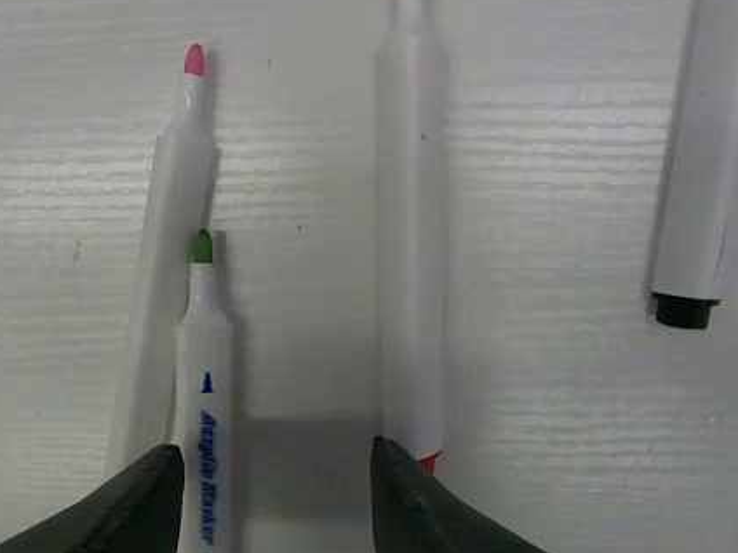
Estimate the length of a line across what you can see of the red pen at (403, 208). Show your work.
True size ≈ 1.5 cm
Endpoints: (377, 209), (447, 208)
Apparent size = √((447 - 377)² + (209 - 208)²) = 70 px
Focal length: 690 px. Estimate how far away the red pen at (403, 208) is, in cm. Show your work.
Distance from the camera = focal length × true size / apparent size = 690 × 1.5 / 70 = 14.8 cm
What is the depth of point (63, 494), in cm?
17.7
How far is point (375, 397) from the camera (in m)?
0.160
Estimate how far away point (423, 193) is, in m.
0.145
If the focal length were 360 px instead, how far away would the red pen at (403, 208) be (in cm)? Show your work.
Distance from the camera = focal length × true size / apparent size = 360 × 1.5 / 70 = 7.7 cm
